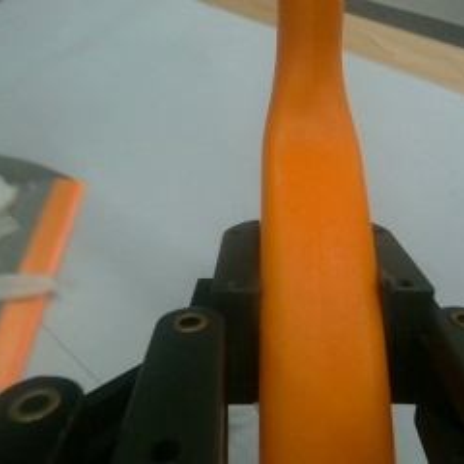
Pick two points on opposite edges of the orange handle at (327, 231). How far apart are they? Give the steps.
Physical span ≈ 2.2 cm
Endpoints: (261, 234), (369, 230)
Apparent span = √((369 − 261)² + (234 − 230)²) = 108 px
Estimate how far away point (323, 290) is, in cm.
7.8
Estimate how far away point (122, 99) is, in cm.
32.0
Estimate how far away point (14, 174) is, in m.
0.27
